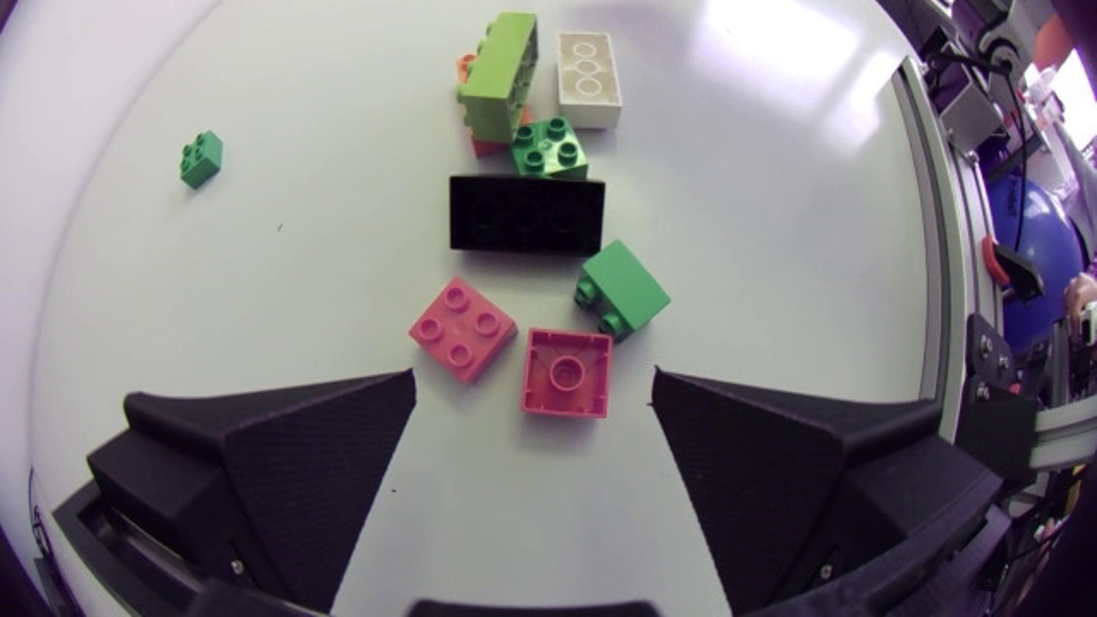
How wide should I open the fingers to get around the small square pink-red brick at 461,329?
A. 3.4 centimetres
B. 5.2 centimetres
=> A
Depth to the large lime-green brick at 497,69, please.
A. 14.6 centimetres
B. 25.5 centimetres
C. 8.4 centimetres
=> A
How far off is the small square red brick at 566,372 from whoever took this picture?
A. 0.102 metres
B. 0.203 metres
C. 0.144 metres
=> C
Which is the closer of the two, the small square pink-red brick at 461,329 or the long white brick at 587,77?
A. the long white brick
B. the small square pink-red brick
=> B
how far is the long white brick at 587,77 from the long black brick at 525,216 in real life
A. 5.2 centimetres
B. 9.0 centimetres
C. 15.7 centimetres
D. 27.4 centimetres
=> B
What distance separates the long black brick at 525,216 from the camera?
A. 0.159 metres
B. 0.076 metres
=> A
